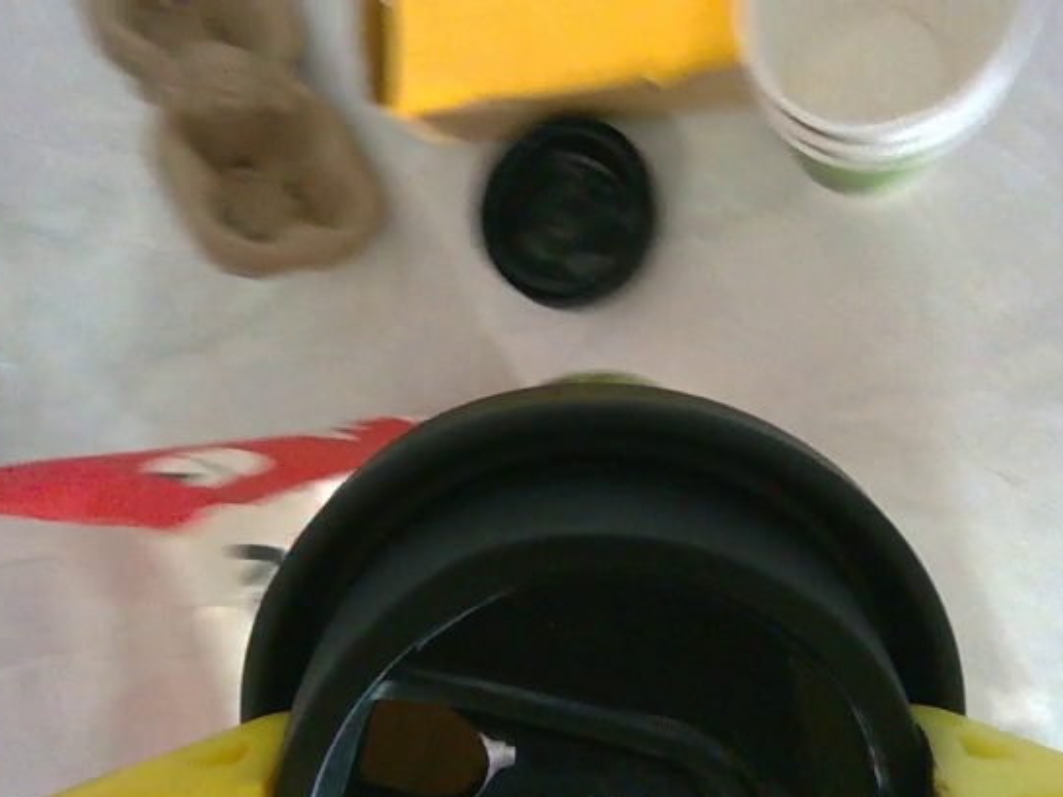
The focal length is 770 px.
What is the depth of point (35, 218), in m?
0.533
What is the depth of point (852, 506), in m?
0.086
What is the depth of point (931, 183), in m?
0.363
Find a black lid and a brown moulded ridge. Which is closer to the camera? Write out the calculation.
Black lid: at (570, 199), depth ≈ 38.8 cm
Brown moulded ridge: at (269, 175), depth ≈ 44.0 cm
Depths: 38.8 < 44.0
Answer: black lid
